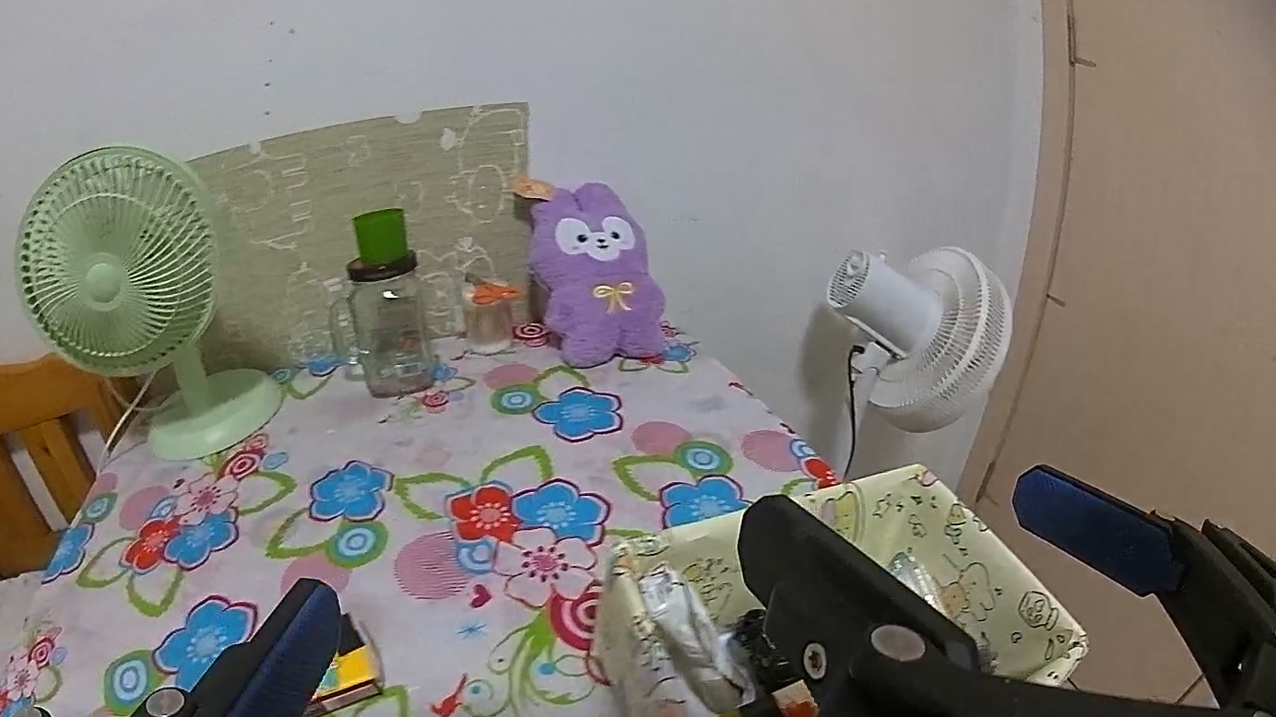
Operator: If this image had been mistakenly mirrored left-to-right, on which side of the yellow book would the purple plush bunny appear, left or right?
A: left
B: right
Robot: A
Operator: Which side of the purple plush bunny, right or left in the camera view, faces away from the green desk fan located at column 132, row 288?
A: right
B: left
Robot: A
Operator: Suppose a laser rangefinder on the camera measures both. Which reflection returns later, the purple plush bunny or the green desk fan located at column 132, row 288?
A: the purple plush bunny
B: the green desk fan
Robot: A
Operator: Suppose one were moved onto the camera's line of sight to the other, both keeping their distances. Which of the white floor fan located at column 920, row 334 or the yellow book would do the blocking?
A: the white floor fan
B: the yellow book
Robot: B
Operator: An instruction says 'move ___ from the white floor fan located at column 920, row 334 to reach the green desk fan located at column 132, row 288' in the camera's view. Which word would make it wrong, right or left?
A: right
B: left
Robot: A
Operator: Would a small pan to the right move the yellow book closer to the edge of the picture?
A: no
B: yes
Robot: B
